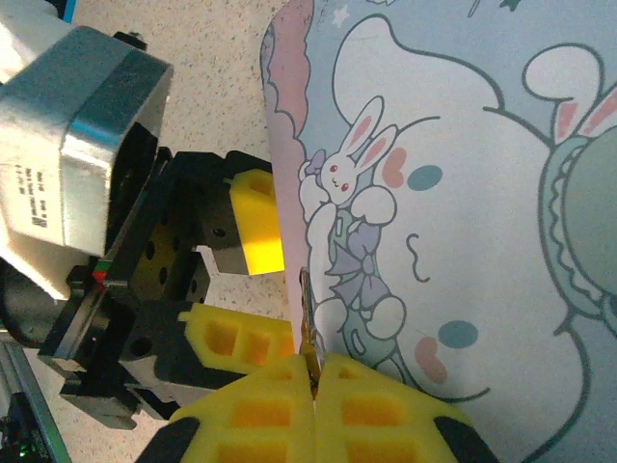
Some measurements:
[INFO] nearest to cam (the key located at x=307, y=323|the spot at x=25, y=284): The key located at x=307, y=323.
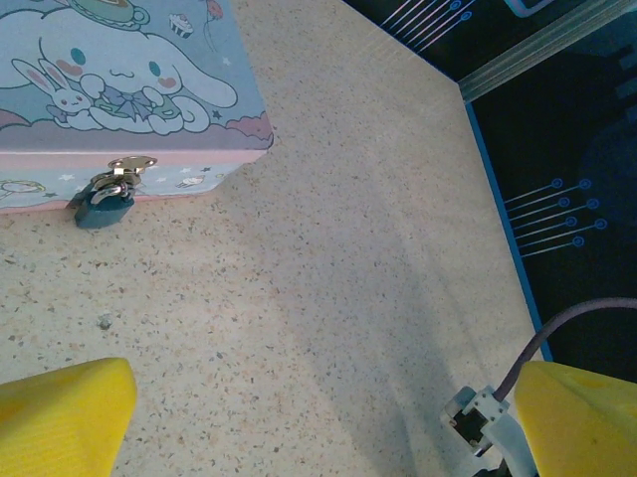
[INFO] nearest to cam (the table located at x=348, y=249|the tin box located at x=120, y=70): The tin box.
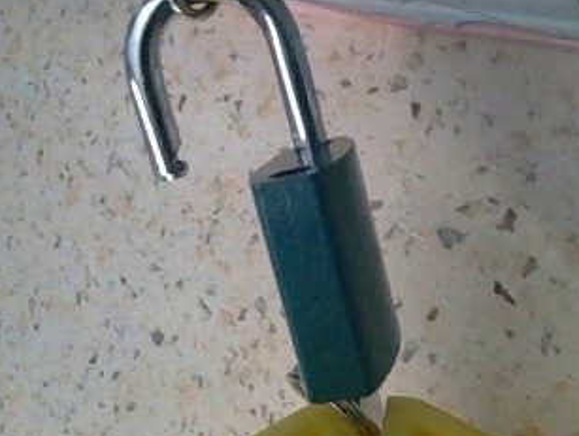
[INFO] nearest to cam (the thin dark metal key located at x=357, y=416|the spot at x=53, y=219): The thin dark metal key located at x=357, y=416.
